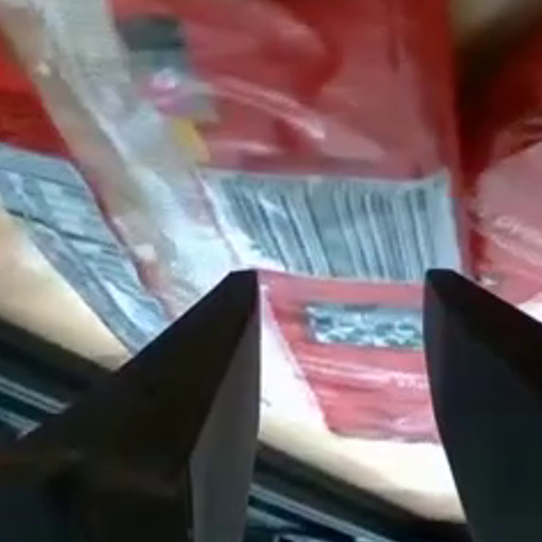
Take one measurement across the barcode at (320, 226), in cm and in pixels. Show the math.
Physical span ≈ 3.9 cm
Opposite edges: (227, 224), (454, 229)
Span in the image = sqrt((454 - 227)^2 + (229 - 224)^2) = 227 px
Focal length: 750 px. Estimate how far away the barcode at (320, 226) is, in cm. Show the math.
Distance = focal length * physical span / span in the image = 750 * 3.9 / 227 = 12.9 cm
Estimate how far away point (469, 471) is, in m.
0.09
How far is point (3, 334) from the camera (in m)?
0.27
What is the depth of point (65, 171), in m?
0.13
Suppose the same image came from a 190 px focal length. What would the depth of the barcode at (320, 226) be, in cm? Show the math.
Distance = focal length * physical span / span in the image = 190 * 3.9 / 227 = 3.3 cm
